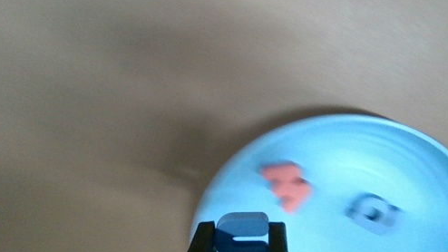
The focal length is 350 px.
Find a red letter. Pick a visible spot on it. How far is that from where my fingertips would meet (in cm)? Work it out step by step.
Where the fingertips would meet: at (241, 239), depth ≈ 16.4 cm
Red letter: at (285, 184), depth ≈ 23.5 cm
Forward = object depth − fingertip depth = 23.5 − 16.4 = 7.1 cm
Right of the fingertips ≈ 2.4 cm
Down from the fingertips ≈ -1.1 cm
Distance = √(forward² + right² + down²) = √(7.1² + 2.4² + (-1.1)²) = 7.6 cm
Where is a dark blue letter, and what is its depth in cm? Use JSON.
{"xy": [374, 212], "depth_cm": 24.3}
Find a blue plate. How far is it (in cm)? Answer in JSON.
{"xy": [425, 166], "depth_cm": 23.0}
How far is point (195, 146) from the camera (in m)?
0.240
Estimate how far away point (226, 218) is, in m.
0.148
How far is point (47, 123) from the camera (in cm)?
23.8
